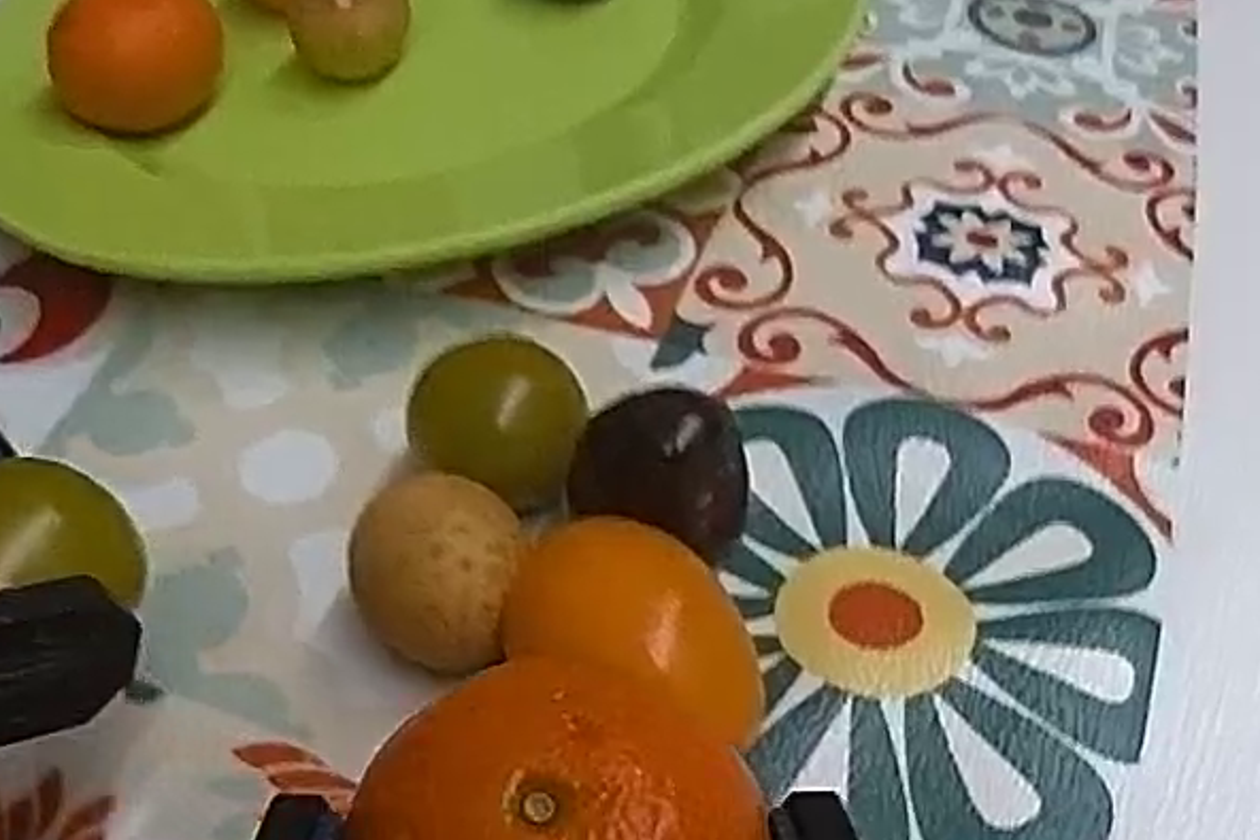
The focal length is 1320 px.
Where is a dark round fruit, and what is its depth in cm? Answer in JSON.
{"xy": [658, 454], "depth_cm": 17.7}
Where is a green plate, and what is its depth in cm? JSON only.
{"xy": [528, 118], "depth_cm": 26.7}
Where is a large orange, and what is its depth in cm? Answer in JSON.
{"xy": [552, 836], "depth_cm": 9.8}
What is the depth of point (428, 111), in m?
0.272
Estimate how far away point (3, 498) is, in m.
0.140
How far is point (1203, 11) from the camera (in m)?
0.291
